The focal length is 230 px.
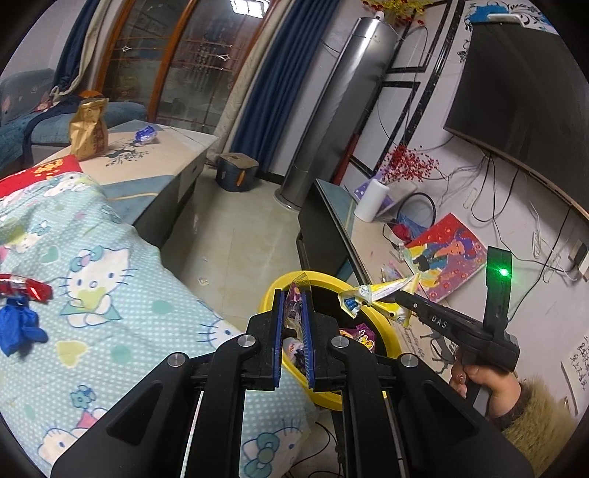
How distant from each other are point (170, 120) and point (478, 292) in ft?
8.957

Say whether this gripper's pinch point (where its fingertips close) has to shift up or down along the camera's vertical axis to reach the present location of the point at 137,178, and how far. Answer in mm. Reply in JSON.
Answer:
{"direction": "up", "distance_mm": 255}

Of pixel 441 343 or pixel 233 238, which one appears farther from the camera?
pixel 233 238

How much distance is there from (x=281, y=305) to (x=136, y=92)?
2.702 meters

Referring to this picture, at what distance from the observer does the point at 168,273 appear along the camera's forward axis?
254 millimetres

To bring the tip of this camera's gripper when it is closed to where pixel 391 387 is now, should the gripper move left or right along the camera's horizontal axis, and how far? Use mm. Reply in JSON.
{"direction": "right", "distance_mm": 34}

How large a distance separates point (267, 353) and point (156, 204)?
0.721 m

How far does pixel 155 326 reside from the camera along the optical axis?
0.181 metres

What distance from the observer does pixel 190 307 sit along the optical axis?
223mm

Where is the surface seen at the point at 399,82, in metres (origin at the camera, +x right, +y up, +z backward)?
(0.800, 1.189, -1.240)

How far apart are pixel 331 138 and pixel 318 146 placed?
0.127 metres

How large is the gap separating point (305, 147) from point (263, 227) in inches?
28.59

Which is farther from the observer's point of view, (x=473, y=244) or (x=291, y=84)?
(x=291, y=84)

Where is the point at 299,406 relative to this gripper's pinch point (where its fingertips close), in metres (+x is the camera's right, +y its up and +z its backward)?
(0.007, -0.130, -0.051)

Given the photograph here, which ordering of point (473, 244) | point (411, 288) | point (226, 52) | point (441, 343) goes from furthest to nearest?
point (226, 52), point (473, 244), point (441, 343), point (411, 288)

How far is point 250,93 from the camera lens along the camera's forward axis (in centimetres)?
155.8

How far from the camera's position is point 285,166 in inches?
83.04

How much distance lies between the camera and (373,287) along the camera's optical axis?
11.25 inches

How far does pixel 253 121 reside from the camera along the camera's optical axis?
5.575 feet

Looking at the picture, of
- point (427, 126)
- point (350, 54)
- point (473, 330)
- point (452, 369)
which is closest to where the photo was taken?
point (473, 330)

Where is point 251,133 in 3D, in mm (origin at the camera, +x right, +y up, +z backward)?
(-354, 928, -1757)

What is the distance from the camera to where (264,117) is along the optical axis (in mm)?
1669

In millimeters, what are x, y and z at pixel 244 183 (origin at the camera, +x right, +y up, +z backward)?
(-386, 461, -1726)

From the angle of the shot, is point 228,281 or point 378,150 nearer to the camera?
point 228,281

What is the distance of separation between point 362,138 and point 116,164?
1.733 metres

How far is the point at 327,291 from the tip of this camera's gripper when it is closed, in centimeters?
32.9

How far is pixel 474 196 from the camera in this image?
0.682m
